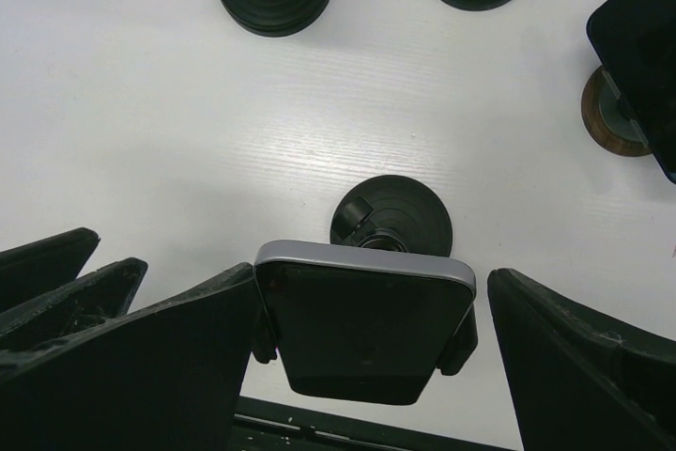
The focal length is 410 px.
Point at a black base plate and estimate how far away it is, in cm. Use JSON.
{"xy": [391, 215], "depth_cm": 36.8}
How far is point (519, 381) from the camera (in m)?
0.12
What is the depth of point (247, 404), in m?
0.40
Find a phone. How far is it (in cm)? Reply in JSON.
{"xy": [369, 305], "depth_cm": 13.4}
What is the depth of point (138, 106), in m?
0.40
